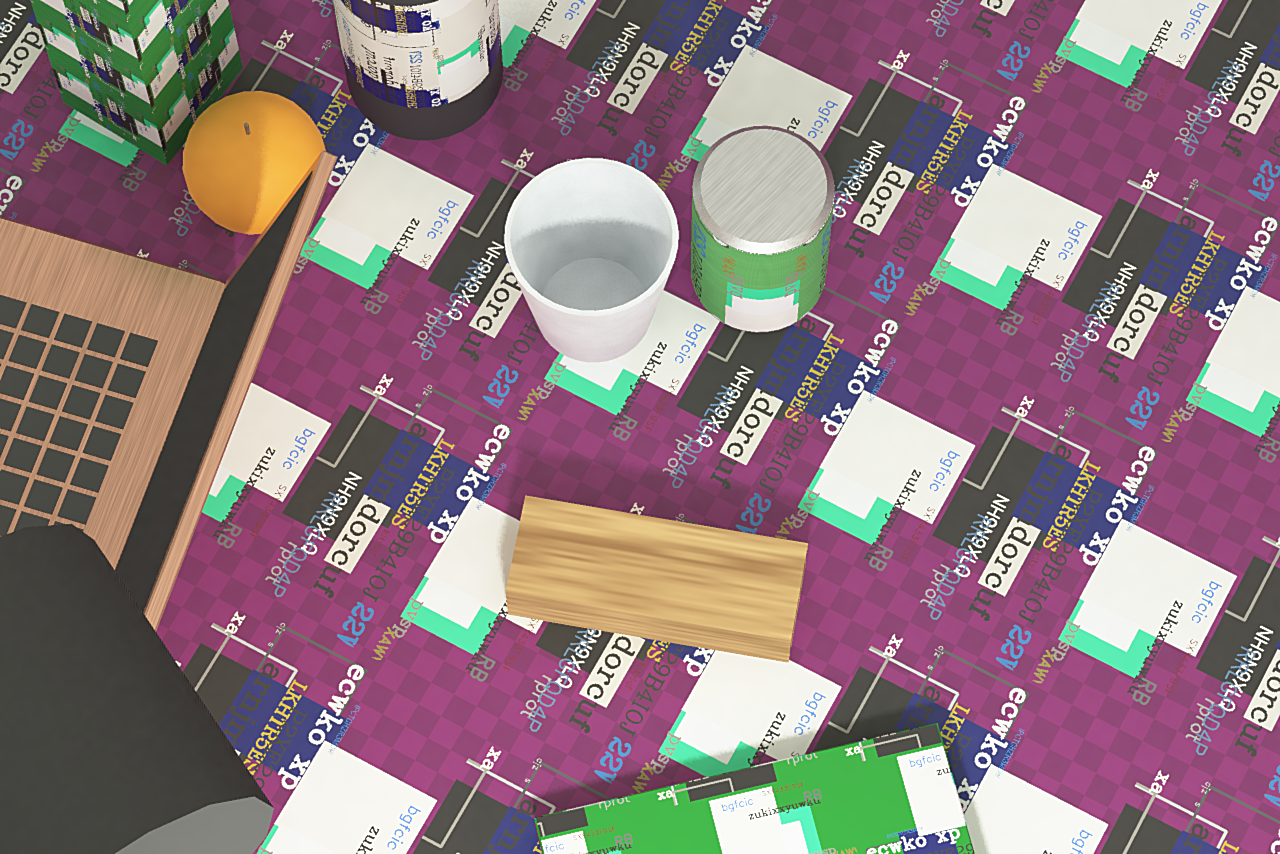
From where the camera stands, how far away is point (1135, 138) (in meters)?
2.060

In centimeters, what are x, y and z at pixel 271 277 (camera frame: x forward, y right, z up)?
(180.3, -17.9, 7.3)

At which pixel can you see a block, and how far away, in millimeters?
(656,578), 1925 millimeters

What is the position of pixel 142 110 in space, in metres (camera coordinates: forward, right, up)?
(2.002, -0.269, 0.171)

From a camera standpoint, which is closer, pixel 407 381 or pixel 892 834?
pixel 892 834

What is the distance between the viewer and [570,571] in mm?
1926

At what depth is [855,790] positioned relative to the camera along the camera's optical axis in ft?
6.216

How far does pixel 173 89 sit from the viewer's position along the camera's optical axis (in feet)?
6.572

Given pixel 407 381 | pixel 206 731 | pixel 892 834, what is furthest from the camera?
pixel 407 381

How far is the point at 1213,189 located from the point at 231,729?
0.614m

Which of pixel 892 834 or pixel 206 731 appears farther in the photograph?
pixel 892 834

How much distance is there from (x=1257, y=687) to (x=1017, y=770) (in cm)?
13.5

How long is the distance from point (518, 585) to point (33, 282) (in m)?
0.325

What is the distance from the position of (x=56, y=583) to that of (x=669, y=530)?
714mm

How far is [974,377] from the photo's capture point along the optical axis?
200.6 cm

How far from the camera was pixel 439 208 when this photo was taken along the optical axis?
6.710ft

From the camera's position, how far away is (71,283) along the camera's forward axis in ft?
6.613

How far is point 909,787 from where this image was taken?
1895 millimetres
